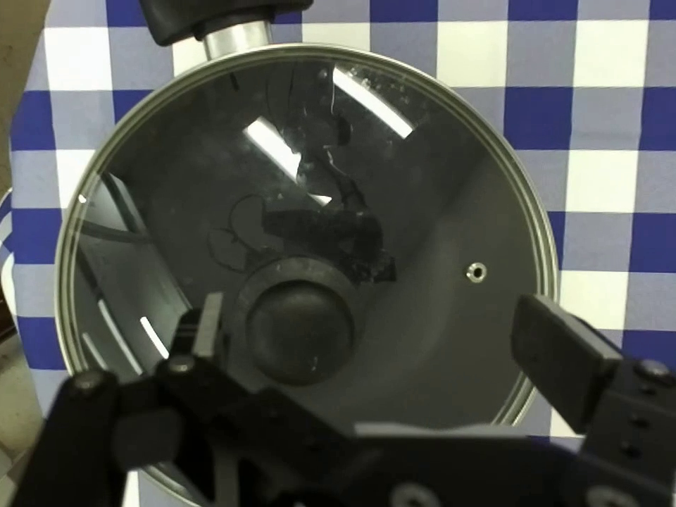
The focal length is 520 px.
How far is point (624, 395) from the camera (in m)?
0.100
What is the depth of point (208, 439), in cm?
10.0
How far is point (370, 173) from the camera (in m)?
0.233
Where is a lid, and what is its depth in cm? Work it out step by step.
Location: (304, 187)
Edge pixels: (83, 182), (555, 284)
Size in pixels = sqrt((555 - 83)^2 + (284 - 182)^2) = 483 px
Real size: about 22.7 cm
Depth = focal length * real size / size in pixels = 520 * 22.7 / 483 = 24.4 cm
